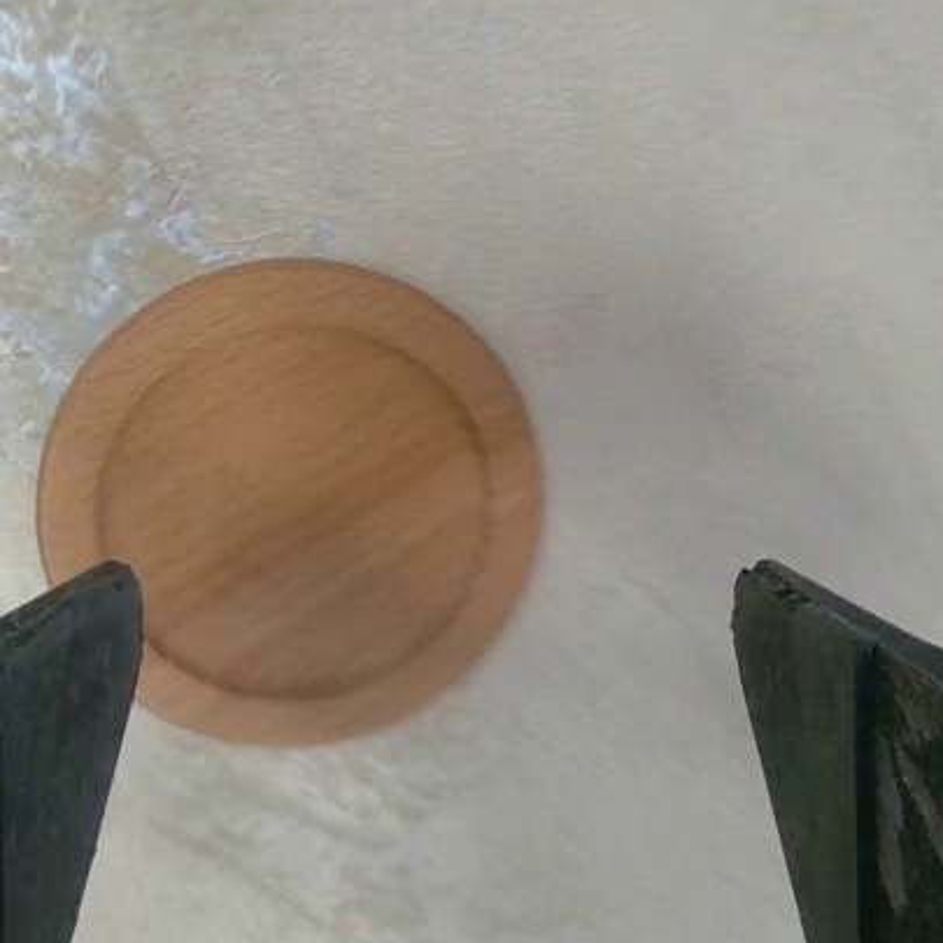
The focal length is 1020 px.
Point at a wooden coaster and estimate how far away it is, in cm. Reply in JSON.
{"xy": [294, 455], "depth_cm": 17.9}
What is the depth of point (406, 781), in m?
0.206
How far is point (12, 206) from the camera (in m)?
0.163
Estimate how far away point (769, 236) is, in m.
0.193
